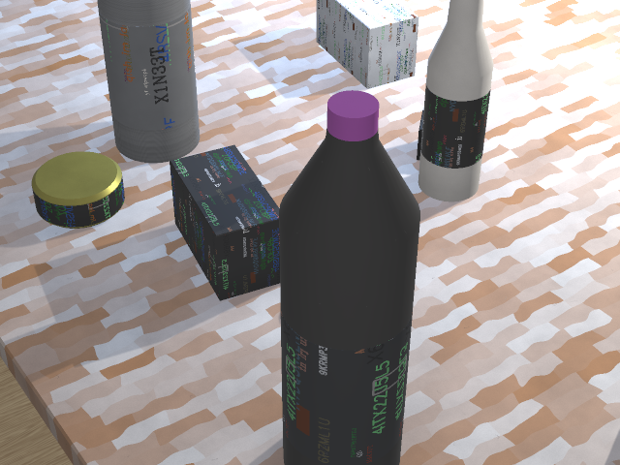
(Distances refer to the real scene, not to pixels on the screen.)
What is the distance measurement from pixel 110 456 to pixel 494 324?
340 mm

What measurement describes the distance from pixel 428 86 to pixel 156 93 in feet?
0.868

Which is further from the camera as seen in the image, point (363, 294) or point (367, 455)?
point (367, 455)

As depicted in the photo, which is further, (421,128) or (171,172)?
(421,128)

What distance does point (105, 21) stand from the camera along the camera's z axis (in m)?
1.049

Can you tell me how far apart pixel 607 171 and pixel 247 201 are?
1.283 feet

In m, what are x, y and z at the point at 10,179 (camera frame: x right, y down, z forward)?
(-0.299, -0.053, 1.108)

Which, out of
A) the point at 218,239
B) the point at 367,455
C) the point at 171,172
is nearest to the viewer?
the point at 367,455

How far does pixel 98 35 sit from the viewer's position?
1336 mm

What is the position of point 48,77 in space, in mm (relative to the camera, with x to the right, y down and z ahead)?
(-296, -175, 1260)

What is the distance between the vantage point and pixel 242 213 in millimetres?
947

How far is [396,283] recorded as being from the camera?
68.5 centimetres

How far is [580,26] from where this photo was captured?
4.454 ft

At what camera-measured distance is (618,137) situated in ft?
3.842

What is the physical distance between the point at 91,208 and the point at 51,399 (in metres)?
0.218

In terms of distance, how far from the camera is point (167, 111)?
1097 mm

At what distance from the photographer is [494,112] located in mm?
1207
